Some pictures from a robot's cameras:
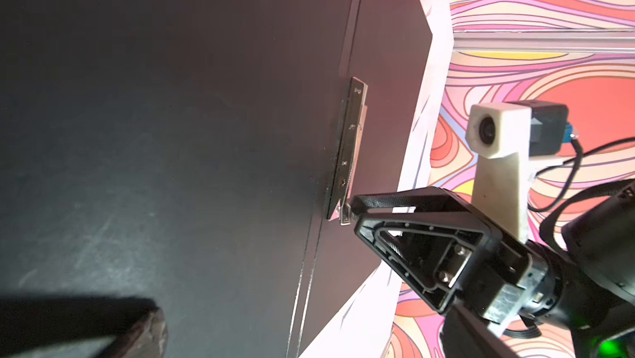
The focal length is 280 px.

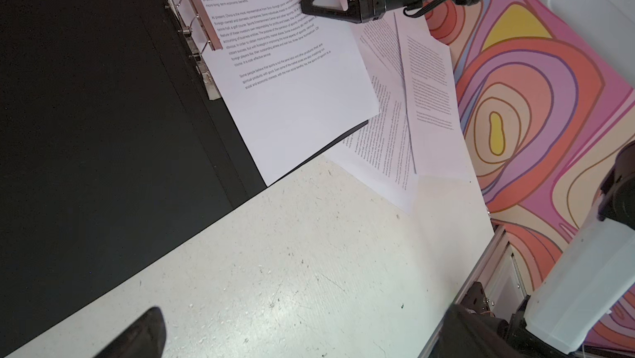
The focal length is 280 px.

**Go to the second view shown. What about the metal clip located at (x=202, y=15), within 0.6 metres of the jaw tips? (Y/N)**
Y

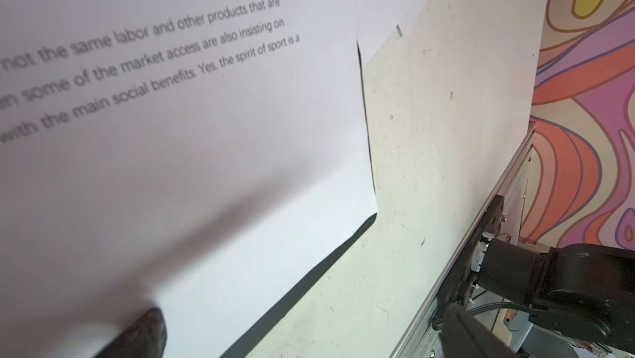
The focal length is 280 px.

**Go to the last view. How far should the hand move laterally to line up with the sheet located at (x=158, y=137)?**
0.043 metres left

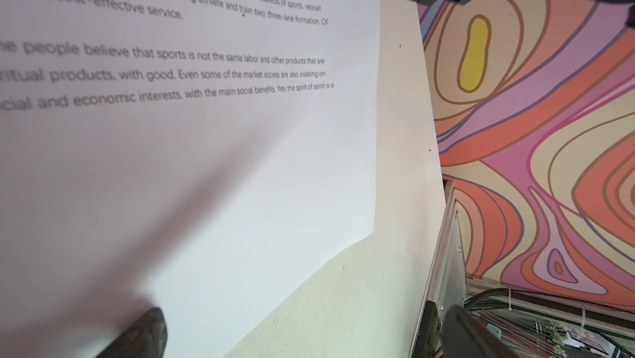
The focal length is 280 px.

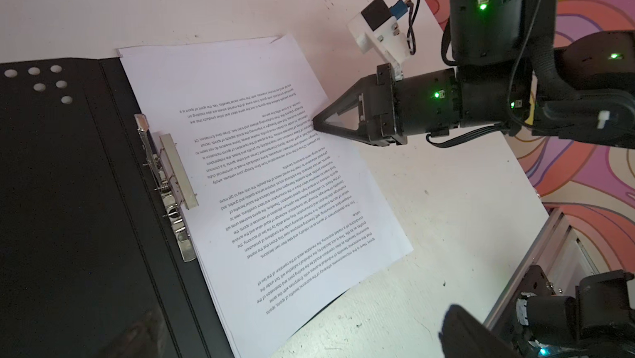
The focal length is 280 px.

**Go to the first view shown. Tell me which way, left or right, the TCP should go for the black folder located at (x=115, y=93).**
Left

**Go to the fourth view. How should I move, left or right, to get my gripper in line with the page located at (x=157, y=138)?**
Left

